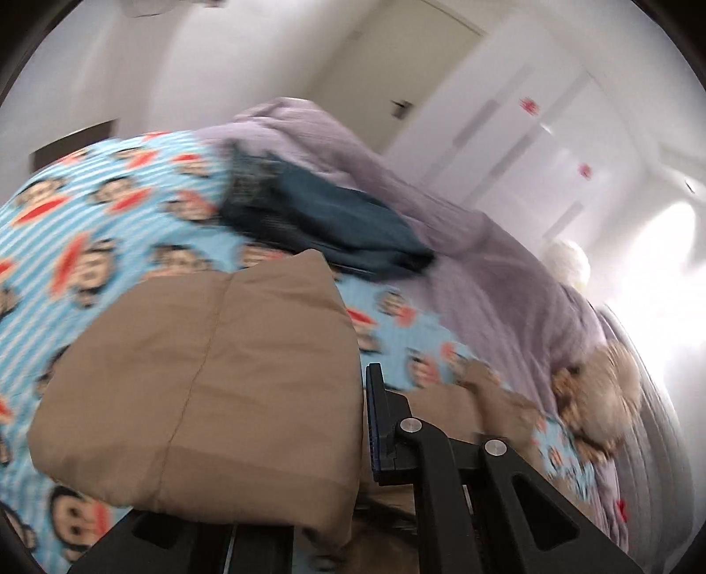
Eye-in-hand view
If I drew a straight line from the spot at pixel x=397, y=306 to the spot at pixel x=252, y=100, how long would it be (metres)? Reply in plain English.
About 1.90 m apart.
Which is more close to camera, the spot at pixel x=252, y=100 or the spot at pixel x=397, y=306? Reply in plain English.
The spot at pixel x=397, y=306 is nearer.
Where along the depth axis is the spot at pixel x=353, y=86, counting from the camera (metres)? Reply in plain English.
Around 1.89 m.
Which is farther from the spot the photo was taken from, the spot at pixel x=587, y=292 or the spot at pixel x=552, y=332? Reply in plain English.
I'd go with the spot at pixel x=587, y=292.
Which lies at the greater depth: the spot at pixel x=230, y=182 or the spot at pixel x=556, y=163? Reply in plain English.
The spot at pixel x=556, y=163 lies farther out.
